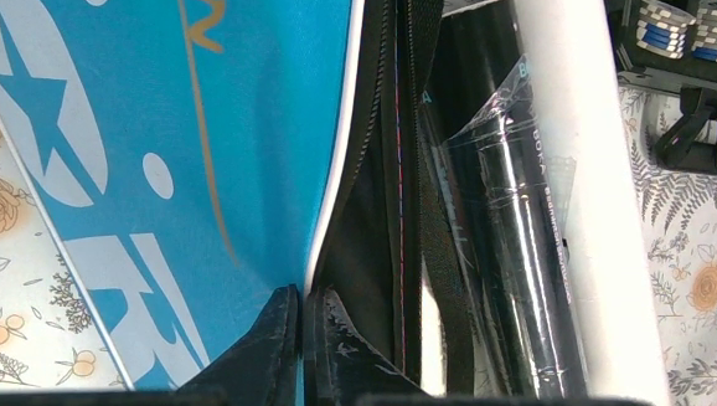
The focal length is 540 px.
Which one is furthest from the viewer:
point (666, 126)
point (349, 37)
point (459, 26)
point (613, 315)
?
point (666, 126)

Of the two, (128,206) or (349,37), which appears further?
(128,206)

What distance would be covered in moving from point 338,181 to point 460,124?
19.6 centimetres

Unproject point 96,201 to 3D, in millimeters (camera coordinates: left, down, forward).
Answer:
(107, -1, 210)

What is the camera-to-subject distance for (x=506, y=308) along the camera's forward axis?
0.341 meters

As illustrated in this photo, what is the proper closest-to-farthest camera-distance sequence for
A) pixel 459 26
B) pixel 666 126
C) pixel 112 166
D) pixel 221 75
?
pixel 221 75
pixel 112 166
pixel 459 26
pixel 666 126

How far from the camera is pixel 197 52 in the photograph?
15.4 centimetres

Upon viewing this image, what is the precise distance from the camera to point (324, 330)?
0.340ft

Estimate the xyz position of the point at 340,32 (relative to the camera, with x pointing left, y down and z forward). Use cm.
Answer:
(0.5, -4.0, 12.9)

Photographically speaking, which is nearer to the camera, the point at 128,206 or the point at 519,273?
the point at 128,206

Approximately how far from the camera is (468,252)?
34.6cm

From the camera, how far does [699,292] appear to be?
502 mm

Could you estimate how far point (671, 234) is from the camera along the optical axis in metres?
0.479

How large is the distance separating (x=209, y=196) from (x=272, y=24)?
60mm

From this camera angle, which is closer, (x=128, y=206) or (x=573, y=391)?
(x=128, y=206)

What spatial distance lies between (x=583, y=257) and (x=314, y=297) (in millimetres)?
290

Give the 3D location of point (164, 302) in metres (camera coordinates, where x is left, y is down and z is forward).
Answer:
(0.078, 0.040, 0.205)

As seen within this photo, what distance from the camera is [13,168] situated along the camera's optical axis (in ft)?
0.854

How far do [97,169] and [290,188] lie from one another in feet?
0.340

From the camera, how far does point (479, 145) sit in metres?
0.319

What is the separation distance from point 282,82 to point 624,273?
31.3 cm

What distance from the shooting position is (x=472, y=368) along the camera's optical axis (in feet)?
1.220

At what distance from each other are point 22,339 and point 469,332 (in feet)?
0.899
